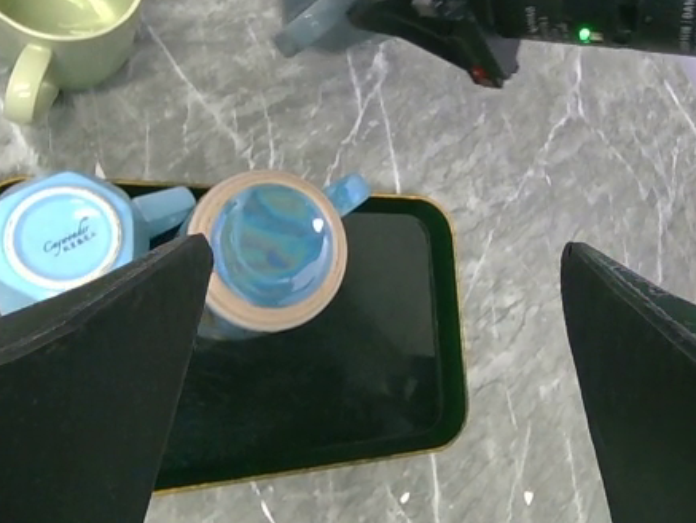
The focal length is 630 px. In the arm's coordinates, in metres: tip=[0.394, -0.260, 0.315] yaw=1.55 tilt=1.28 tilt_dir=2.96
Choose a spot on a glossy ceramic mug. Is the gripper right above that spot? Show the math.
Glossy ceramic mug: pixel (273, 230)
Going straight down, the gripper lands at: (224, 330)
Gap right in the image ≈ 0.020 m
Gap up in the image ≈ 0.051 m
Image right, in the arm's axes = (cos(yaw), sin(yaw)) = (cos(1.55), sin(1.55)) = (0.021, 1.000)
Image up, in the arm's axes = (-sin(yaw), cos(yaw)) = (-1.000, 0.021)
Move = gap right × image right + gap up × image up = 0.020 × (0.021, 1.000) + 0.051 × (-1.000, 0.021) = (-0.051, 0.021) m
Goal = tip + move = (0.394, -0.260) + (-0.051, 0.021) = (0.343, -0.239) m
Length of the move = √((-0.051)² + 0.021²) = 0.055 m
Lined up (within 0.02 m)? 0.055 ≥ 0.02, so no
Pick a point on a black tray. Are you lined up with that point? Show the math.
Black tray: pixel (362, 385)
Going straight down, the gripper lands at: (224, 330)
Gap right in the image ≈ 0.121 m
Gap up in the image ≈ -0.018 m
Image right, in the arm's axes = (cos(yaw), sin(yaw)) = (cos(1.55), sin(1.55)) = (0.021, 1.000)
Image up, in the arm's axes = (-sin(yaw), cos(yaw)) = (-1.000, 0.021)
Move = gap right × image right + gap up × image up = 0.121 × (0.021, 1.000) + (-0.018) × (-1.000, 0.021) = (0.021, 0.121) m
Goal = tip + move = (0.394, -0.260) + (0.021, 0.121) = (0.415, -0.139) m
Length of the move = √(0.021² + 0.121²) = 0.123 m
Lined up (within 0.02 m)? 0.123 ≥ 0.02, so no
